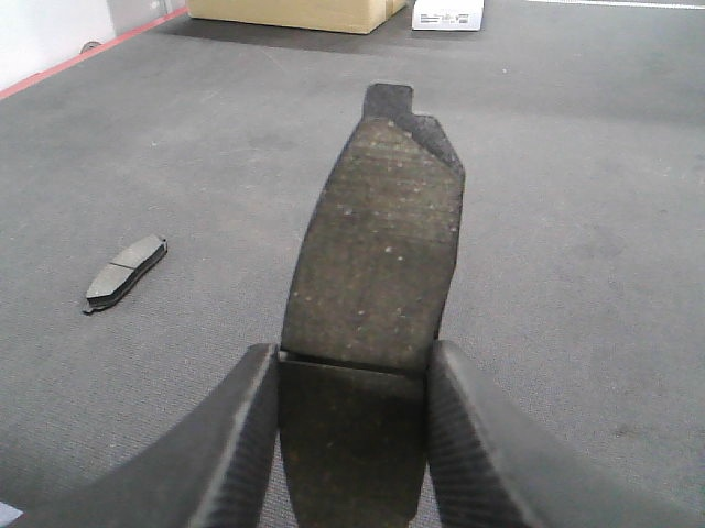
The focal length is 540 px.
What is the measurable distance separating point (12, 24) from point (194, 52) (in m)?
0.317

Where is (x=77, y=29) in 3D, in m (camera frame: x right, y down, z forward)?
(-0.564, -0.448, 1.128)

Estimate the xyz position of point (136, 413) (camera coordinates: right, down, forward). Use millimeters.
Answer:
(-166, 129, 422)

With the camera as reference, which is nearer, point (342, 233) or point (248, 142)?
point (342, 233)

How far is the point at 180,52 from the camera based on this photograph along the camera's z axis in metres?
1.106

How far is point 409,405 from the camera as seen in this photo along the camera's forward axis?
0.118 meters

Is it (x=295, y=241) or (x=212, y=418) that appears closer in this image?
(x=212, y=418)

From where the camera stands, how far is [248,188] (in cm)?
67.2

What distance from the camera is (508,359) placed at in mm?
444

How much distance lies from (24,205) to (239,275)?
0.320 meters

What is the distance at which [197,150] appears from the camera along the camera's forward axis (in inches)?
29.92

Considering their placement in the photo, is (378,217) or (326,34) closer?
(378,217)

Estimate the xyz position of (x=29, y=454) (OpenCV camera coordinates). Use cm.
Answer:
(-23.6, 15.3, 40.0)

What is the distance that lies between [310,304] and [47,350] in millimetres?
447

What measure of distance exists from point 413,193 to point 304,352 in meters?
0.042

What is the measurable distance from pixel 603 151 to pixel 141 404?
61.3 centimetres

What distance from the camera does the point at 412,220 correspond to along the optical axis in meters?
0.118

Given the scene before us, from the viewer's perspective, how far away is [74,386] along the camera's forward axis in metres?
0.445

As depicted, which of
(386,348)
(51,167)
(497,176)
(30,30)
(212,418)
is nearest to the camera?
(212,418)

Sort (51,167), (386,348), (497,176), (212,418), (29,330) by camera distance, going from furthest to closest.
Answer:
(51,167)
(497,176)
(29,330)
(386,348)
(212,418)

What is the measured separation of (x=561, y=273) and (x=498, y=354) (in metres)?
0.127

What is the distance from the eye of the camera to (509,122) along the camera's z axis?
78.7 centimetres

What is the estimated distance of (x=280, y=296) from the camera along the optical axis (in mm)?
513
